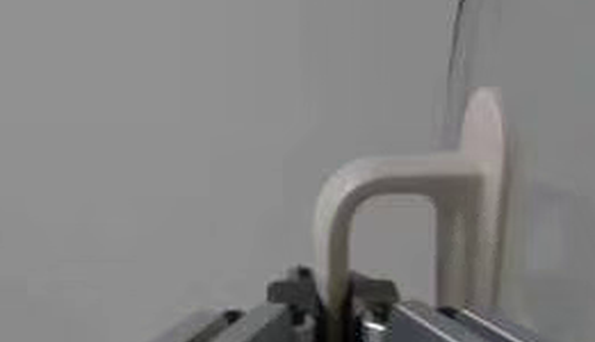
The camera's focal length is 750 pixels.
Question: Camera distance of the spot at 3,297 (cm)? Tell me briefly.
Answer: From the lens, the spot at 3,297 is about 66.5 cm away.

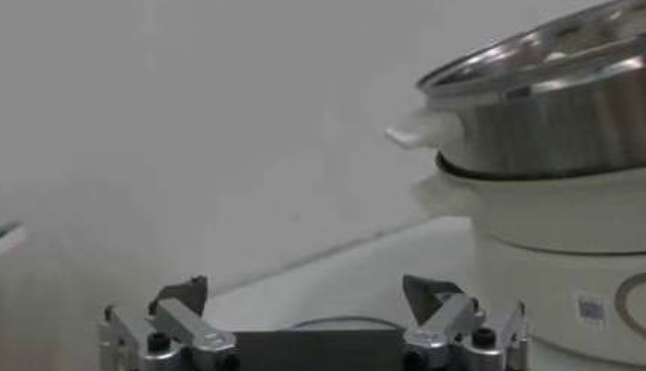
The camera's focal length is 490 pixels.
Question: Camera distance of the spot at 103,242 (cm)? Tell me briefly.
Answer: From the lens, the spot at 103,242 is about 73.1 cm away.

